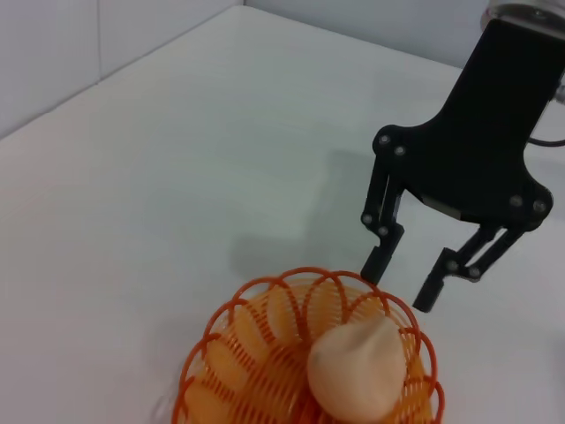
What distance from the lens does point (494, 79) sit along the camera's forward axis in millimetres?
260

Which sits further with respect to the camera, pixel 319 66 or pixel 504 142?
pixel 319 66

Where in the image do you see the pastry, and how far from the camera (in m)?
[357, 370], 0.277 m

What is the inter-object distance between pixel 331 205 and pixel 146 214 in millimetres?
164

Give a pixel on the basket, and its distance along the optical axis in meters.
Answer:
[211,347], 0.301 meters

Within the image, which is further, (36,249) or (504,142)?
(36,249)

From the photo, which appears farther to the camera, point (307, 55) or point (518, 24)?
point (307, 55)

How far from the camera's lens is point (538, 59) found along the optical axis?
0.25 m

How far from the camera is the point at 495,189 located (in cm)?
26.5

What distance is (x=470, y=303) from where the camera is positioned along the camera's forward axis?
42.1 centimetres

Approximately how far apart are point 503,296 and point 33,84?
448 mm

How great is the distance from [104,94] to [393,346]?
0.42 metres

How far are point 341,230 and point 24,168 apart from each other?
27.1 centimetres

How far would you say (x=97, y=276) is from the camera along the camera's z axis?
377mm

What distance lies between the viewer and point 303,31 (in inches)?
32.30

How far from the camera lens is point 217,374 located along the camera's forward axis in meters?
0.30

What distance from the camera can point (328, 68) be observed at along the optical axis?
728mm

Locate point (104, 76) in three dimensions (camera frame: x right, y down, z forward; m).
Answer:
(-0.188, -0.151, 0.593)

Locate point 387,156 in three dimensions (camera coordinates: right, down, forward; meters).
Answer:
(0.058, -0.030, 0.283)
